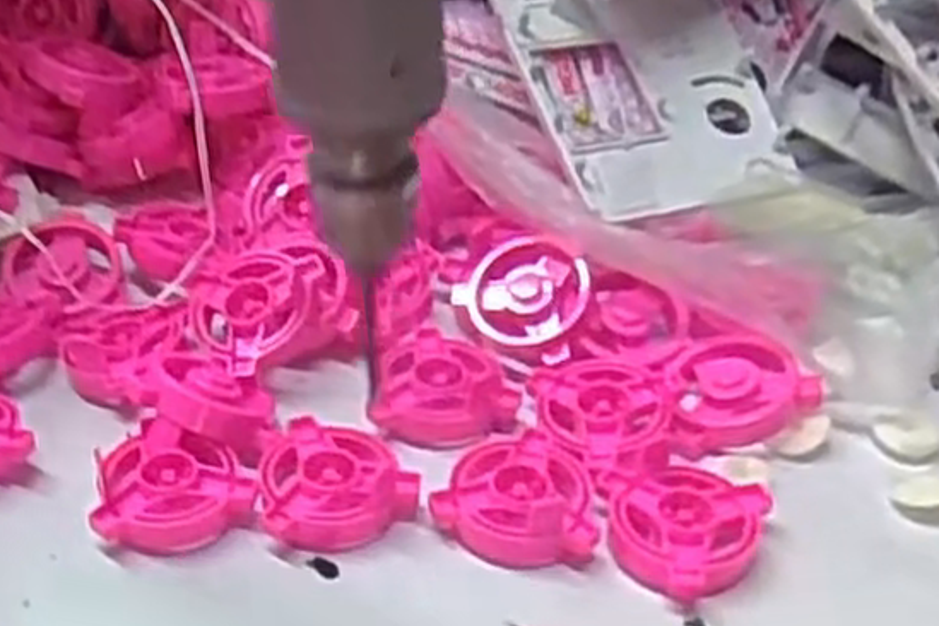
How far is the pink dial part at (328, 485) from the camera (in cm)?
43.1
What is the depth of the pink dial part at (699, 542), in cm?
41.4
